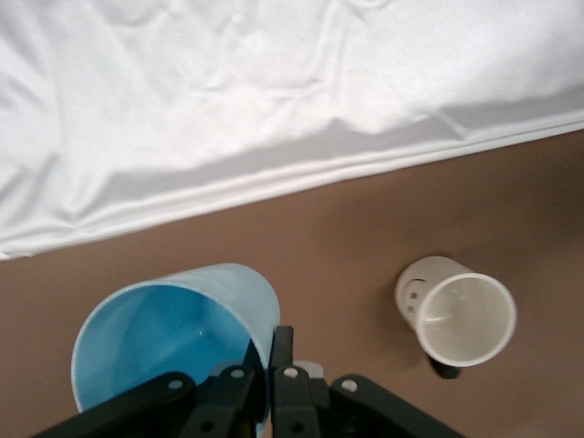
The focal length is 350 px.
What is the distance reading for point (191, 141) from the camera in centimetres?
38.1

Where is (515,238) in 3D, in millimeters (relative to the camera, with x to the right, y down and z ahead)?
(258, 18, 412)

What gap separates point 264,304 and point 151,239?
0.938ft

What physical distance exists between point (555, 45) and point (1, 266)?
66.0 centimetres

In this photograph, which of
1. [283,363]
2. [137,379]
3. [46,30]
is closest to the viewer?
[283,363]

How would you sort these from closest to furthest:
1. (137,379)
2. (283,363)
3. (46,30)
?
(283,363)
(137,379)
(46,30)

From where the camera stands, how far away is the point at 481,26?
1.210 feet

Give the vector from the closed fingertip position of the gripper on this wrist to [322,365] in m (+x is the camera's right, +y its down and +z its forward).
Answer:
(0.044, 0.112, 0.268)

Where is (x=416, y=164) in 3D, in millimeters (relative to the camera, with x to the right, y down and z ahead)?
(135, -64, 390)

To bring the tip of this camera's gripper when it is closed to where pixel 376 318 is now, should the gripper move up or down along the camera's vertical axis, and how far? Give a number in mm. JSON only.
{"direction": "down", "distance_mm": 53}

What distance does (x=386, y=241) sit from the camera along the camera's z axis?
0.41 metres

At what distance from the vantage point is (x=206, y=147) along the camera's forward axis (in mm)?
382

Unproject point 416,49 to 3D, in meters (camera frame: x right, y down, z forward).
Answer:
(0.129, -0.184, 0.372)

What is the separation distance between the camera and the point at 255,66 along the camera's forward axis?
0.37 meters

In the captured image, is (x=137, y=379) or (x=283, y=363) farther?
(x=137, y=379)

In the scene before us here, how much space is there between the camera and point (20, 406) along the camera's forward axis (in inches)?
17.04

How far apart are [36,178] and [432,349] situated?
449 mm

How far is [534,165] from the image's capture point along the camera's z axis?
1.307ft

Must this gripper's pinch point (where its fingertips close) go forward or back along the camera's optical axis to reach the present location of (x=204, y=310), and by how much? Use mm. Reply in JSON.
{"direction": "forward", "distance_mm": 40}

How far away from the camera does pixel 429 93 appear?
37.9cm

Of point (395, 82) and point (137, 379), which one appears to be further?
point (395, 82)

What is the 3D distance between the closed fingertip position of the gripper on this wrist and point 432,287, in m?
0.22

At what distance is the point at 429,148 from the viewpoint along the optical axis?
38.4 centimetres

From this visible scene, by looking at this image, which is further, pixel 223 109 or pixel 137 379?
pixel 223 109

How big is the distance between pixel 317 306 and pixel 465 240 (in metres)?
0.19

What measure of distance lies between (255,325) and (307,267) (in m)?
0.28

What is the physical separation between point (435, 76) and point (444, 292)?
0.24 m
